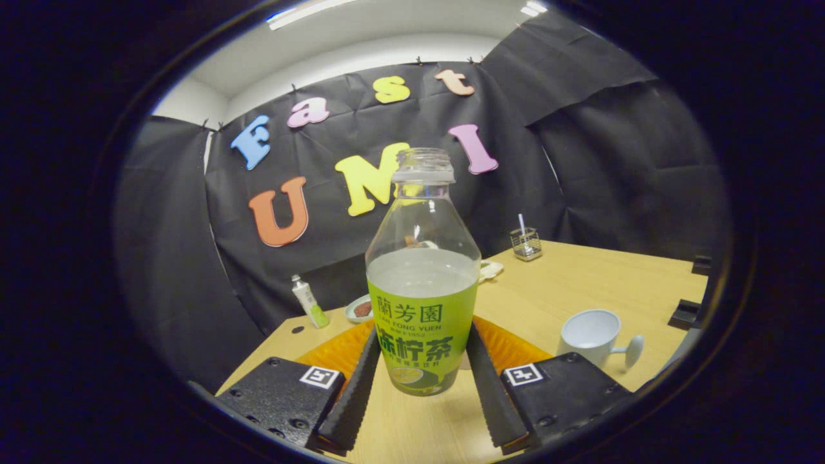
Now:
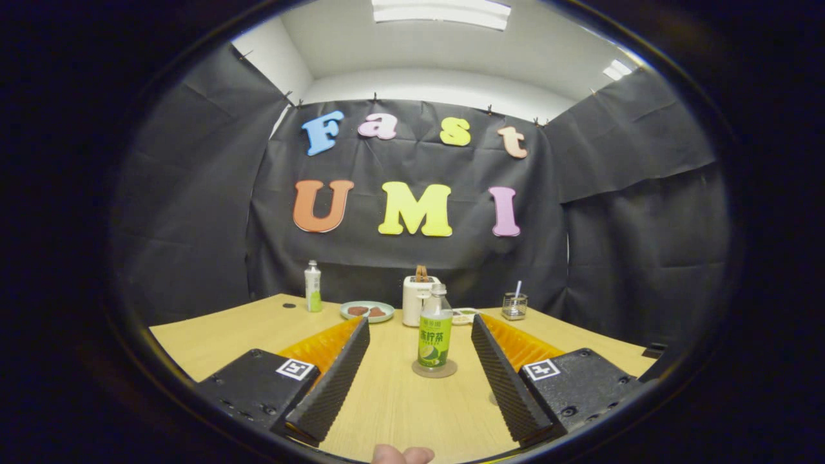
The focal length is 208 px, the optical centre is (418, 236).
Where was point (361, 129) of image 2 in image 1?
[290, 122]
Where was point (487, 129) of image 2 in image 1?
[423, 77]
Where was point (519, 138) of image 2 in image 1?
[460, 77]
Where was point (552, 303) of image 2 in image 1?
[559, 227]
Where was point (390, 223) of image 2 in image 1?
[359, 202]
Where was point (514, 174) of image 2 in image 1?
[468, 111]
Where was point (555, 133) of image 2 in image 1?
[494, 66]
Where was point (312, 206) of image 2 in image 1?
[274, 218]
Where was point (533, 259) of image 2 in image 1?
[522, 187]
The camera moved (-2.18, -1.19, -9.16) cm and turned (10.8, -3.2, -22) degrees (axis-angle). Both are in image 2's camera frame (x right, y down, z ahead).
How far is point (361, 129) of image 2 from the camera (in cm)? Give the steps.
Match in image 1: (290, 122)
Lens distortion: too large to triangulate
Depth ≈ 93.7 cm
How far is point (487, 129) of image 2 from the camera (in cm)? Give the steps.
Match in image 1: (423, 77)
Lens distortion: too large to triangulate
Depth ≈ 100.8 cm
